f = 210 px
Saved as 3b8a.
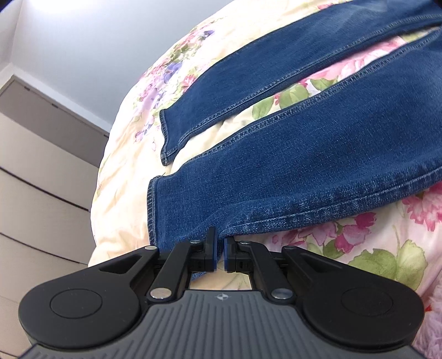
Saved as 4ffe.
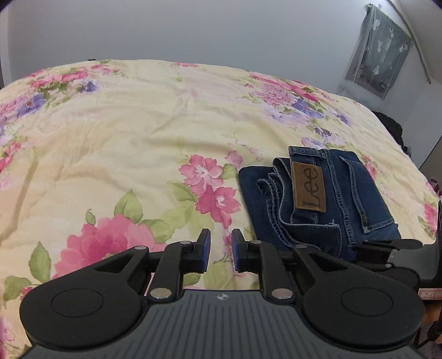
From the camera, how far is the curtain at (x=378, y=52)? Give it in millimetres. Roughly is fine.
1499
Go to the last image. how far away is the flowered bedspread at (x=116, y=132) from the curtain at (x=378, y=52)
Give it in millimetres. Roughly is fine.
2702
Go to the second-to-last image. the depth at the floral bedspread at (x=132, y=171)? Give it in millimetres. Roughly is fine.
413
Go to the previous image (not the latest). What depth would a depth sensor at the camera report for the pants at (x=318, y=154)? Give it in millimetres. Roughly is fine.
180
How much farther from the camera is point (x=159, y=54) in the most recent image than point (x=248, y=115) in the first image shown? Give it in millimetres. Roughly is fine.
1141
